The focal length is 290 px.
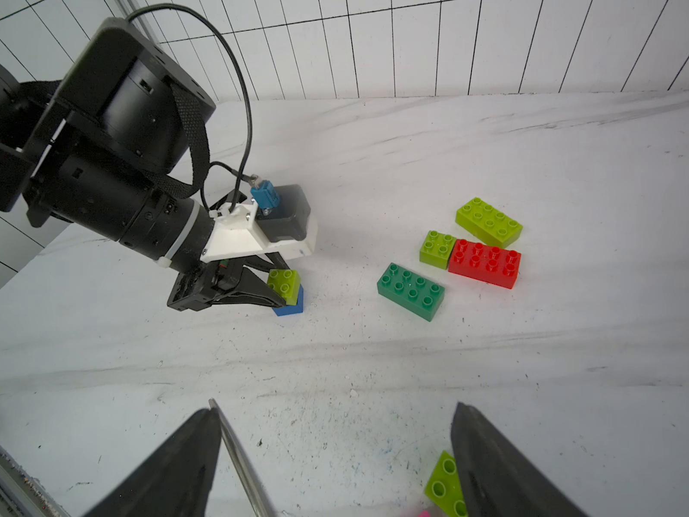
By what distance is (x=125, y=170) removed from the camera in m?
0.201

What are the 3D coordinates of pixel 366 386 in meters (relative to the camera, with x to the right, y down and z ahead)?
(0.021, 0.114, 0.277)

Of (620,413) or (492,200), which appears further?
(492,200)

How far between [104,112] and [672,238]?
0.505 m

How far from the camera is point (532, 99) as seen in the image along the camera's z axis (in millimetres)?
486

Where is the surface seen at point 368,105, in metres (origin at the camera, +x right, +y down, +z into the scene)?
(0.047, -0.287, 0.583)

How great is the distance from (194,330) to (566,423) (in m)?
0.379

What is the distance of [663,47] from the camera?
403mm

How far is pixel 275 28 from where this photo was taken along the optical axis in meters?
0.566

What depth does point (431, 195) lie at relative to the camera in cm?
40.8

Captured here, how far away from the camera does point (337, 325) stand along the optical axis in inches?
12.61

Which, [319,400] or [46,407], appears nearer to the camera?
[319,400]

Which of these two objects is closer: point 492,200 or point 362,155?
point 492,200

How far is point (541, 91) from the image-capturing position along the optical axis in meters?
0.488

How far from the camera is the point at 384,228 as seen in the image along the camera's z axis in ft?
1.278

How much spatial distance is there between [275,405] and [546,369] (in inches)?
9.84

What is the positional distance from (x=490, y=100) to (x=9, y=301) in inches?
33.77
